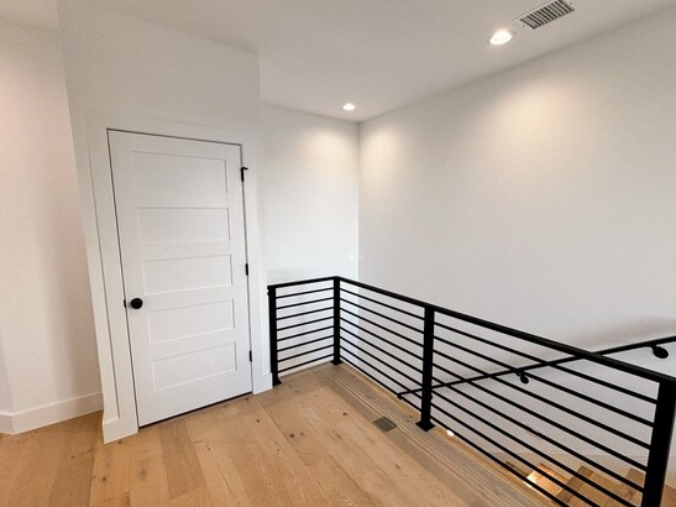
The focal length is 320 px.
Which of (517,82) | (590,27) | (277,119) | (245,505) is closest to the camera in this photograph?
(245,505)

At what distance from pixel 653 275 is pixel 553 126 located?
1.25 meters

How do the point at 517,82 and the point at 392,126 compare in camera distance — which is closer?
the point at 517,82

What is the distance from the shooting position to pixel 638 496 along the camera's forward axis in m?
2.02

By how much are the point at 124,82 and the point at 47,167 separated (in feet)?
2.74

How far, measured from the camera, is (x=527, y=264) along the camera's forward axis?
260 cm

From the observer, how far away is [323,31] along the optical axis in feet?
6.98

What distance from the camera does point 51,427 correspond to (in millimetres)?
2336

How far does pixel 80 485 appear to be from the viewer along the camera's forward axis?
1836 millimetres

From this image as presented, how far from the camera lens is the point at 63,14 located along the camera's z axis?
73.9 inches

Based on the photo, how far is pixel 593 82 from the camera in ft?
7.03

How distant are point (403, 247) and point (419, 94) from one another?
1.62 meters

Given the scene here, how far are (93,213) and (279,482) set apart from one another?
192cm

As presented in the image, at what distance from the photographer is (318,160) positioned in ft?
12.9

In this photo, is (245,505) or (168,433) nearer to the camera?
(245,505)

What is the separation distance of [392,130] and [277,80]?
1.44m

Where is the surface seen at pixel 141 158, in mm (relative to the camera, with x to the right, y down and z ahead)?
(-1244, -600, 2116)

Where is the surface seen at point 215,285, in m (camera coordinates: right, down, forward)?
(-0.90, 0.24, 2.43)

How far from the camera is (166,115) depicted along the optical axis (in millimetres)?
2167

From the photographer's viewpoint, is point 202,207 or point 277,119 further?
point 277,119

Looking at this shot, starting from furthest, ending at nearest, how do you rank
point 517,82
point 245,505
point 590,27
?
point 517,82 > point 590,27 > point 245,505

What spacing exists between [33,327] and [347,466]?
233cm

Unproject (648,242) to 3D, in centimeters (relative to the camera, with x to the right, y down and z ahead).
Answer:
(199, -7, 195)
